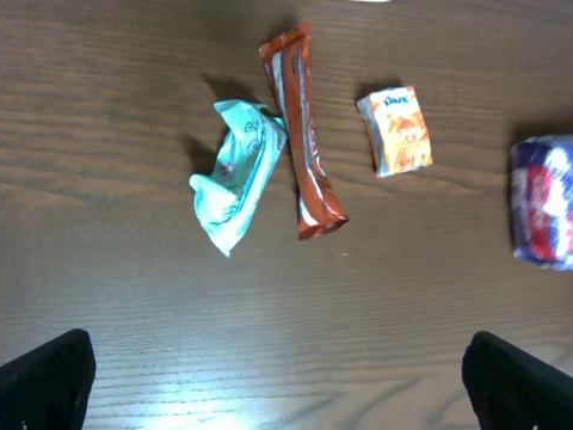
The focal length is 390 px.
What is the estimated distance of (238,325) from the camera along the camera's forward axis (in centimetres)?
33.0

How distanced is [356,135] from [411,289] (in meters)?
0.16

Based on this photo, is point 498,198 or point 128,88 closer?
point 128,88

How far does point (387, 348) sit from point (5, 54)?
1.323 ft

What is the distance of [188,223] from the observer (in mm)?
319

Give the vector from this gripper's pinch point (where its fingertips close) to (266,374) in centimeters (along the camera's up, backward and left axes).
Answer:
(-10.5, -24.1, 1.4)

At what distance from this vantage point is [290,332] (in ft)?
1.13

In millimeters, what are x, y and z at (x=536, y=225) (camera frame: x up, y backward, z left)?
(-10, -382, -244)

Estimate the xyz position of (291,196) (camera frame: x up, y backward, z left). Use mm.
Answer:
(16, -346, -4)

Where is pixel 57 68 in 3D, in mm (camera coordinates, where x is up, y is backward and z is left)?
(113, -292, 176)

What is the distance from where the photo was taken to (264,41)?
34.1cm

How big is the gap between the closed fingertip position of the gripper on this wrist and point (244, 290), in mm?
241

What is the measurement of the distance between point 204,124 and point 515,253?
0.35m

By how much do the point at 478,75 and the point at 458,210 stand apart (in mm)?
144

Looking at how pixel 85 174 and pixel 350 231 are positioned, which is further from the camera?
pixel 350 231

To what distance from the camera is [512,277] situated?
0.42 meters

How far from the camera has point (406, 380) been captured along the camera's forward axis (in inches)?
14.79

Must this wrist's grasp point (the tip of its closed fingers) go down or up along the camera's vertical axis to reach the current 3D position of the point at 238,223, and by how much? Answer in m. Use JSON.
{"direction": "up", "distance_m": 0.027}

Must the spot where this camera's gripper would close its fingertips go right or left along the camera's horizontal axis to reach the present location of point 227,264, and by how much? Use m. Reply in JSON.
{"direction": "left", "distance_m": 0.047}

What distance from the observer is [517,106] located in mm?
422

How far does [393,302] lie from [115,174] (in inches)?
10.77

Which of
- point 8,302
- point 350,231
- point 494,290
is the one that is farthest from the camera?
point 494,290

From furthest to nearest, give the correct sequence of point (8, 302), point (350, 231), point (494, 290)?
point (494, 290)
point (350, 231)
point (8, 302)

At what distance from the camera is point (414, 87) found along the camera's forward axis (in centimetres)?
38.6

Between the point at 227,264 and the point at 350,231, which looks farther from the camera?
the point at 350,231

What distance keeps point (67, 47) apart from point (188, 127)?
108mm

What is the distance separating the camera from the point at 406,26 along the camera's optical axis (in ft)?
1.26
